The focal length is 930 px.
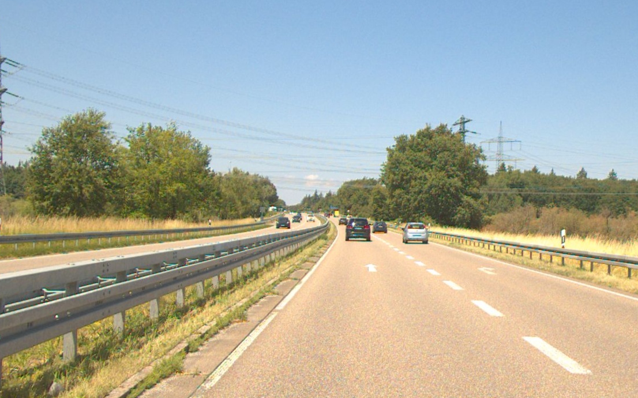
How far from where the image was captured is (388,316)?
15.2 metres

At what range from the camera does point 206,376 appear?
9.30 meters

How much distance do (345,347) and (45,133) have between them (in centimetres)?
7212

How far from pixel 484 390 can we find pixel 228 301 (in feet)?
27.0

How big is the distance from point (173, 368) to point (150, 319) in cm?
376

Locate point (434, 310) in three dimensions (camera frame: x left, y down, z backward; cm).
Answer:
(-201, 186, -1609)

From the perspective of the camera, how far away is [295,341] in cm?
1191

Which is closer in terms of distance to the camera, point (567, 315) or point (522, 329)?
point (522, 329)

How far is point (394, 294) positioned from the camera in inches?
778

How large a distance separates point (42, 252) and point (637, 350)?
101 ft

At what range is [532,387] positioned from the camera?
339 inches

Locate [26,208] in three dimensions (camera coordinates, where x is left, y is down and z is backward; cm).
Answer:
(2443, 76, -8033)

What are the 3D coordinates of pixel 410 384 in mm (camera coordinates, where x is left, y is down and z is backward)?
(-873, 1691, -8819)

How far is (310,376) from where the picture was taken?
30.2 feet

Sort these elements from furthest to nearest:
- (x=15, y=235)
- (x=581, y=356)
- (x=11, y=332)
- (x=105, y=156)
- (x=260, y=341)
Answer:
(x=105, y=156) → (x=15, y=235) → (x=260, y=341) → (x=581, y=356) → (x=11, y=332)

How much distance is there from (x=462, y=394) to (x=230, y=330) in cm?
544

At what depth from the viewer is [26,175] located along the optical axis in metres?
79.9

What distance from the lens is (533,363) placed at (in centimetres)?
1019

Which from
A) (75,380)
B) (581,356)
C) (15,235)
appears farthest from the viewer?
(15,235)

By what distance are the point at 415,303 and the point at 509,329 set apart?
4289mm

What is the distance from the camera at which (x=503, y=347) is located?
11471 mm

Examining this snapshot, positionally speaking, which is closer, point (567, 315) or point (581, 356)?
point (581, 356)

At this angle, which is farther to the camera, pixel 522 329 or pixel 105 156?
pixel 105 156
